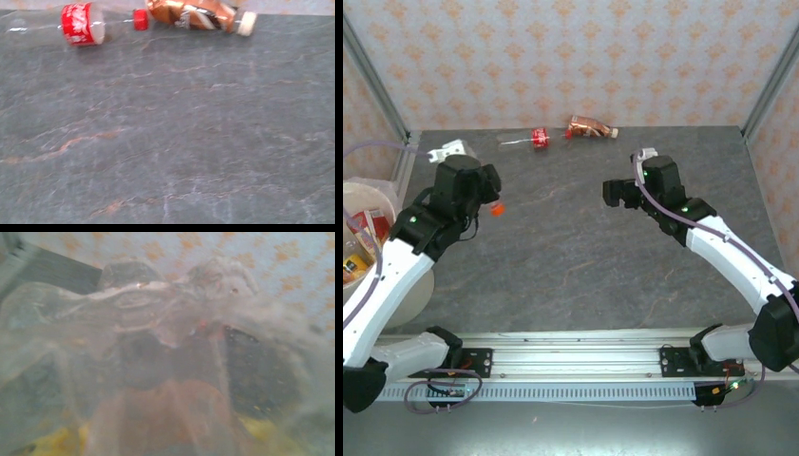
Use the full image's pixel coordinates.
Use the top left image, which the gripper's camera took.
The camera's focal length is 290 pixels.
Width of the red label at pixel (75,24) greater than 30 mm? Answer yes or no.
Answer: yes
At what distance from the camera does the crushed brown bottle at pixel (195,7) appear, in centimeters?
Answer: 40.6 cm
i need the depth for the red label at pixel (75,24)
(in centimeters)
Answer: 42.4 cm
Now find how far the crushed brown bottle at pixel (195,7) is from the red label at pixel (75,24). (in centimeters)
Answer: 17.9 cm
